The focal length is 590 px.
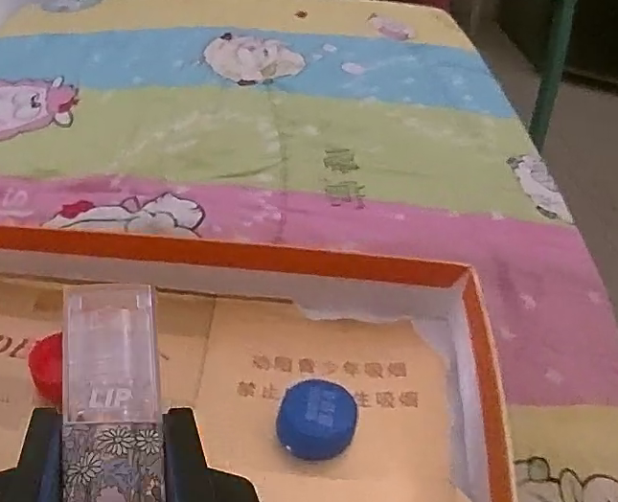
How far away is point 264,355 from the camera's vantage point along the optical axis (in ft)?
0.796

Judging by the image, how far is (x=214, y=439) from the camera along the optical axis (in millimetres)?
209

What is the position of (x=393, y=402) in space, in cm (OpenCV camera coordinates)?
(3.6, 5.9, 23.1)

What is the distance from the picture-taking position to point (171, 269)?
255mm

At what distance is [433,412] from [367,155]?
189 millimetres

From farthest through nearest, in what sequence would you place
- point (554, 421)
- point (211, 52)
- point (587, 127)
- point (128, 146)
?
point (587, 127) → point (211, 52) → point (128, 146) → point (554, 421)

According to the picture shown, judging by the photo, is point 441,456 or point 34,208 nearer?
point 441,456

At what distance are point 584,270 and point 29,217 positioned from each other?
314 millimetres

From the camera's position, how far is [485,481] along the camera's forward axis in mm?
195

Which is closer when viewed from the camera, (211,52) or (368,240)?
(368,240)

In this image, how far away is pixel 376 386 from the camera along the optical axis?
0.775ft

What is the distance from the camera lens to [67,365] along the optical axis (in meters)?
0.107

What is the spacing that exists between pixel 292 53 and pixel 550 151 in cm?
120.6

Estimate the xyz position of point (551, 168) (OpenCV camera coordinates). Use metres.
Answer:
(0.636, -0.207, 1.423)

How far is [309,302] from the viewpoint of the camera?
263 mm

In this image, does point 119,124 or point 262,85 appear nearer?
point 119,124

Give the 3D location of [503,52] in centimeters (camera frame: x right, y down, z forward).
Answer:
(73.3, -68.4, 195.7)

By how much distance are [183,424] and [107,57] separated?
43.5 centimetres

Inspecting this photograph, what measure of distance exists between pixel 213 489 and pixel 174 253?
6.65 inches

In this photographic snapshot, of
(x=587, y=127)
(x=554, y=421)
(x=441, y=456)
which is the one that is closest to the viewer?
(x=441, y=456)

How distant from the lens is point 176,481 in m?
0.091

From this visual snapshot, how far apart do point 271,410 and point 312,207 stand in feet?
0.442

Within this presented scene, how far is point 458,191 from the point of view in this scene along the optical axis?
355mm
